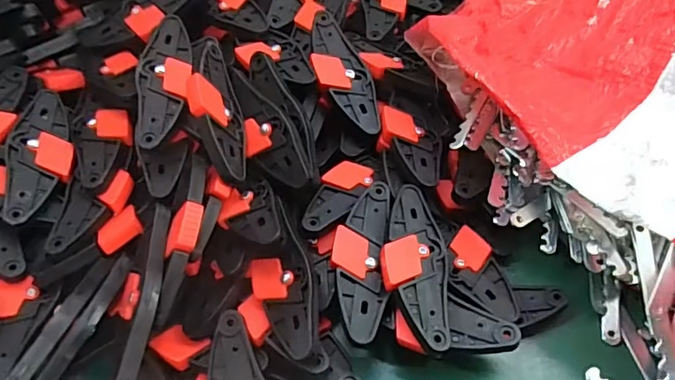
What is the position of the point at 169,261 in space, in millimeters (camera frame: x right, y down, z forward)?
(-111, 47, 347)

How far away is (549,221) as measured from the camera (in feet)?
1.352

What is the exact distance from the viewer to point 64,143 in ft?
1.386

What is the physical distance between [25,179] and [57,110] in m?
0.071

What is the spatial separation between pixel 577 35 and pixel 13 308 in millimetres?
469

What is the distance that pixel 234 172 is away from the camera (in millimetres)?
383

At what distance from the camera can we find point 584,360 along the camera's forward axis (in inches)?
14.85

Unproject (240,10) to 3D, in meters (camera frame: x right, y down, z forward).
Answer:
(-0.089, -0.164, 0.481)

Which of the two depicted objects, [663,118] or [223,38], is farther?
[223,38]

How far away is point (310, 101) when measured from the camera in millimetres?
449

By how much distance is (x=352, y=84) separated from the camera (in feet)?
1.477

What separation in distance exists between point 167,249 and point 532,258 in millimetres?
280

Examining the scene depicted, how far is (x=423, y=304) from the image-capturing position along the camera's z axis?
35.3 cm

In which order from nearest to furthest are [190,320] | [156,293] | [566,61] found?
[156,293] < [190,320] < [566,61]

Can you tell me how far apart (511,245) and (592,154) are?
0.107 meters

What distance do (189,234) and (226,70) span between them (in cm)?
15.3

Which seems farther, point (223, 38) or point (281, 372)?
point (223, 38)

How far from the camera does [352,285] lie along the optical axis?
14.40 inches

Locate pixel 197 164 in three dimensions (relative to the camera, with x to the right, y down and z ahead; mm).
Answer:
(-102, -19, 382)

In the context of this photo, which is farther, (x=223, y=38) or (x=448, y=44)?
(x=223, y=38)

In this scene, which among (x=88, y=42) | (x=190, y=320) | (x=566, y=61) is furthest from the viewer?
(x=88, y=42)

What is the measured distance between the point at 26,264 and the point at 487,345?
0.332 m

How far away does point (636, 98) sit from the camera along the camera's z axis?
14.37 inches
